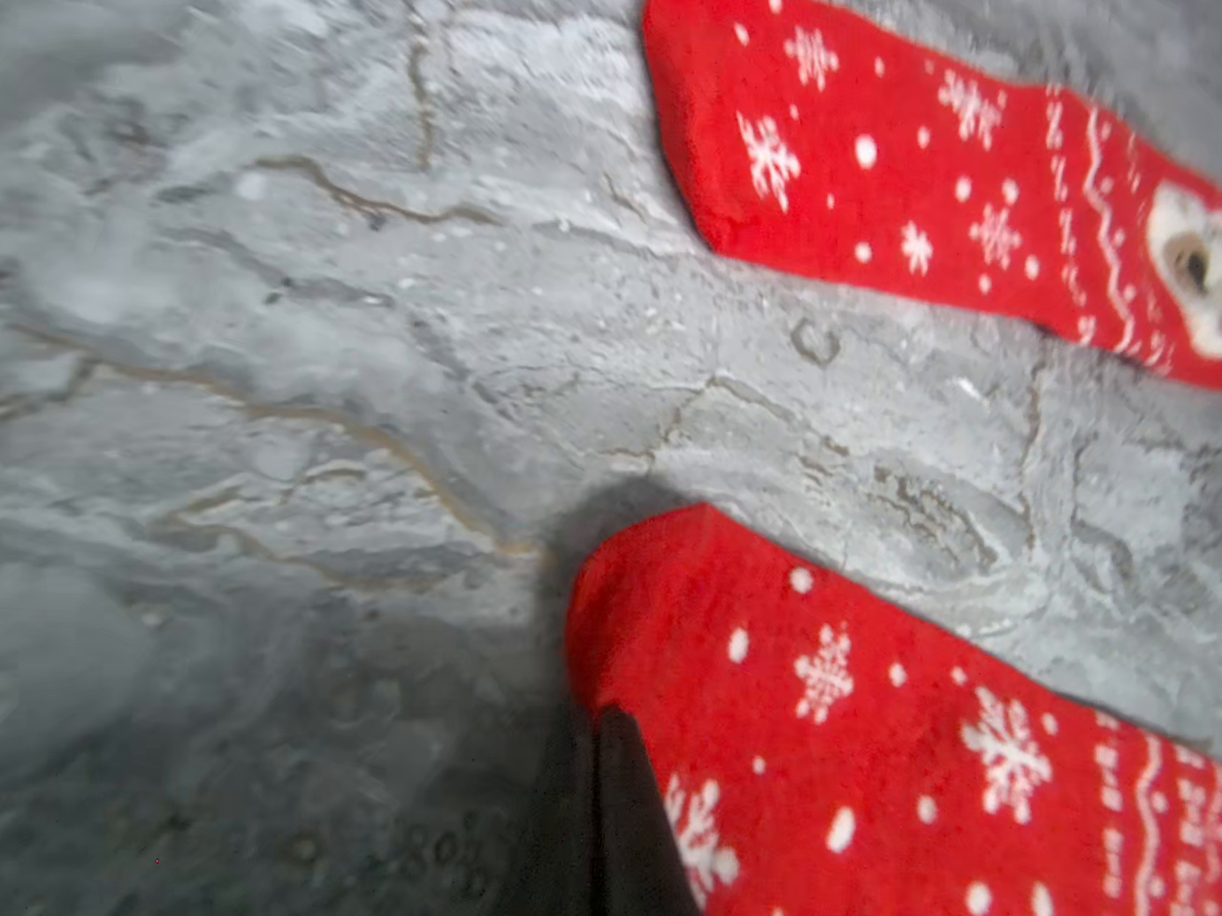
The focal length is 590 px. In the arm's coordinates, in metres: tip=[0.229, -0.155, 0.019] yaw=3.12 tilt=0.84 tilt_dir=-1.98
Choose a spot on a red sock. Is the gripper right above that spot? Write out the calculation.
Red sock: at (863, 165)
Where the gripper would land: (577, 740)
Error right in the picture ≈ 0.075 m
Error up in the picture ≈ 0.127 m
Picture right, in the arm's axes = (cos(yaw), sin(yaw)) = (cos(3.12), sin(3.12)) = (-1.000, 0.022)
Picture up, in the arm's axes = (-sin(yaw), cos(yaw)) = (-0.022, -1.000)
Move = error right × picture right + error up × picture up = 0.075 × (-1.000, 0.022) + 0.127 × (-0.022, -1.000) = (-0.078, -0.125) m
Target = tip + move = (0.229, -0.155) + (-0.078, -0.125) = (0.151, -0.280) m
Distance to move = √((-0.078)² + (-0.125)²) = 0.147 m
Lined up (within 0.02 m)? 0.147 ≥ 0.02, so no
